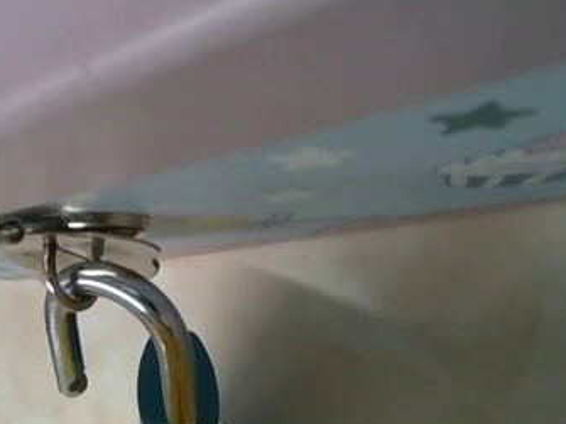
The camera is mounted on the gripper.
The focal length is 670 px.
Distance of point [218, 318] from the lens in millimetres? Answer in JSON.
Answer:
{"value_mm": 118}
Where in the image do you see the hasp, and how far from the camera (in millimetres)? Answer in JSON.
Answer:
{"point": [81, 233], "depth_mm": 81}
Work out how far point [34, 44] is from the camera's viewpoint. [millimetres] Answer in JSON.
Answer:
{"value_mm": 42}
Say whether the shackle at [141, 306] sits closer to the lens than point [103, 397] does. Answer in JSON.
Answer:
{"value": true}
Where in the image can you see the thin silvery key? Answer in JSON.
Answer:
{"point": null}
